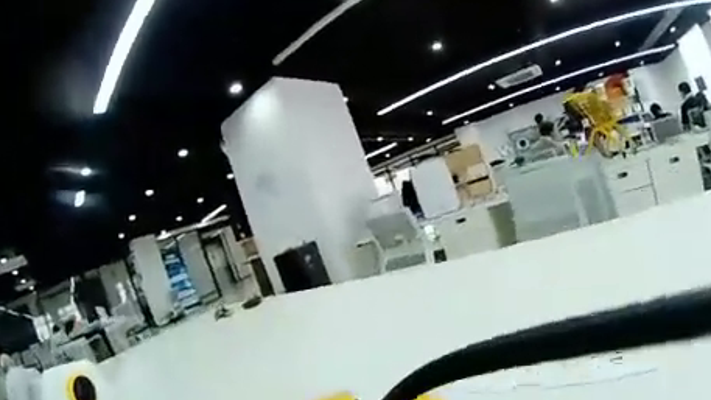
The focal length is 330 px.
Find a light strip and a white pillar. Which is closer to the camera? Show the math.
Light strip: pixel (143, 3), depth ~ 110.1 cm
White pillar: pixel (293, 148), depth ~ 279.7 cm
Compare the depths: 110.1 < 279.7
Answer: light strip
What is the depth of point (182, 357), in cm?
86.6
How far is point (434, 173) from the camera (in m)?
2.32
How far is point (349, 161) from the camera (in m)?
3.33
